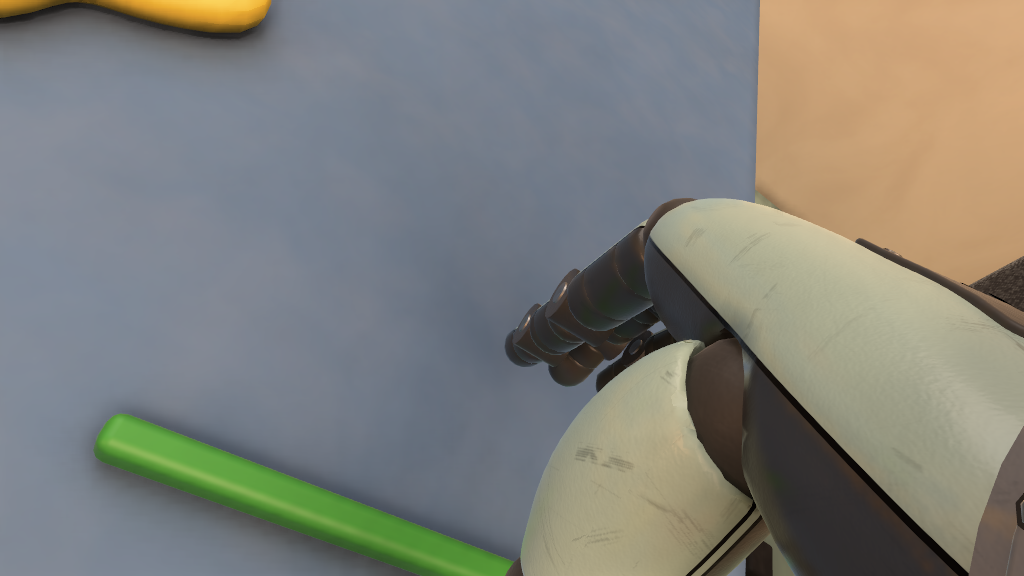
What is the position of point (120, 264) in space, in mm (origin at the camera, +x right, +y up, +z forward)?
(-125, 8, 214)

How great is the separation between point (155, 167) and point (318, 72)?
10.2cm

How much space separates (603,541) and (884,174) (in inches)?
93.55

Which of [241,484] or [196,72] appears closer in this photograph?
[241,484]

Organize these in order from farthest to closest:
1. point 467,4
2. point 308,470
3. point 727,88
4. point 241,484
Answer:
point 727,88, point 467,4, point 308,470, point 241,484

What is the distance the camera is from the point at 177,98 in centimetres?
26.2

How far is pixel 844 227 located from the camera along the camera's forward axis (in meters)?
2.277

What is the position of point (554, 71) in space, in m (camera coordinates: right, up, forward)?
(0.028, 0.143, 0.443)

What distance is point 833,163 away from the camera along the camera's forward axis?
2145 millimetres

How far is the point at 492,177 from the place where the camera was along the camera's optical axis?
1.130ft

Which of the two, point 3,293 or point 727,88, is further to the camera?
point 727,88

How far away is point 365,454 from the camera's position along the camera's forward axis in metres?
0.225

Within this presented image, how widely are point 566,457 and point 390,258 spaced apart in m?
0.193

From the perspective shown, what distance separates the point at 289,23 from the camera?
12.73 inches

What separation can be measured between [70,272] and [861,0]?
2.108 metres

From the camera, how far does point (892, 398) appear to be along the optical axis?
6.4cm

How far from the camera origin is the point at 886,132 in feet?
6.685

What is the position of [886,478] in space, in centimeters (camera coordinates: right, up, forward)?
(3.4, -1.7, 6.0)

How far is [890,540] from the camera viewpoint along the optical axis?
2.29 inches

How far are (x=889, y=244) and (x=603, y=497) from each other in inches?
99.56

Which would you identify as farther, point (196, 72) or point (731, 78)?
point (731, 78)

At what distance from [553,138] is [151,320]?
0.252m

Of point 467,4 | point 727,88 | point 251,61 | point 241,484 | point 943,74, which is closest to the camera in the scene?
point 241,484
